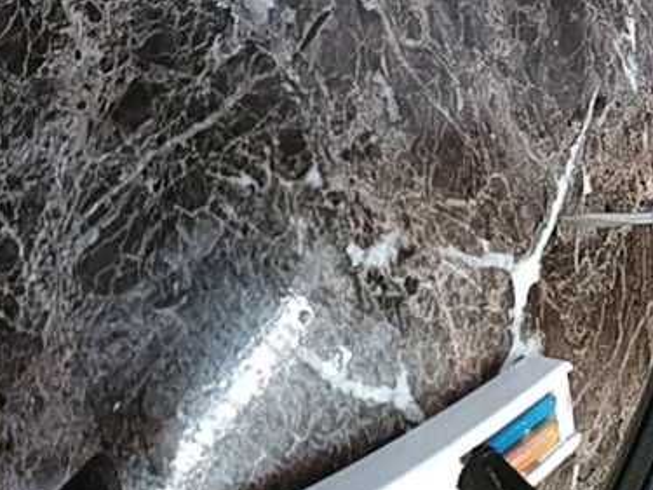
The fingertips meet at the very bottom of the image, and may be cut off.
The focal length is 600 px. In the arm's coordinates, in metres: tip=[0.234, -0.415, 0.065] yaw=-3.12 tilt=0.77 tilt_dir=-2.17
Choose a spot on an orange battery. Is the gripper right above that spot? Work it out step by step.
Orange battery: at (544, 438)
Where the gripper would land: (189, 421)
Gap right in the image ≈ 0.113 m
Gap up in the image ≈ -0.020 m
Image right, in the arm's axes = (cos(yaw), sin(yaw)) = (cos(-3.12), sin(-3.12)) = (-1.000, -0.022)
Image up, in the arm's axes = (-sin(yaw), cos(yaw)) = (0.022, -1.000)
Move = gap right × image right + gap up × image up = 0.113 × (-1.000, -0.022) + (-0.020) × (0.022, -1.000) = (-0.113, 0.018) m
Goal = tip + move = (0.234, -0.415) + (-0.113, 0.018) = (0.121, -0.397) m
Length of the move = √((-0.113)² + 0.018²) = 0.114 m
Lined up (within 0.02 m)? 0.114 ≥ 0.02, so no
